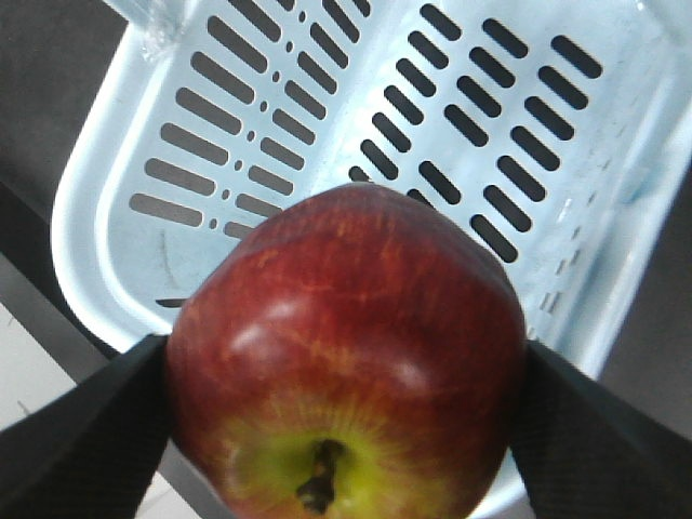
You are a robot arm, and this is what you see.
Tell me the horizontal and vertical moves to align the end effector with the red apple located at (346, 346).
A) left by 0.1 cm, then up by 2.3 cm B) left by 0.1 cm, then down by 2.3 cm
=> A)
How far is the red apple located at (346, 346) from me, looking through this camera?
A) 14.2 cm B) 22.5 cm C) 9.0 cm
=> C)
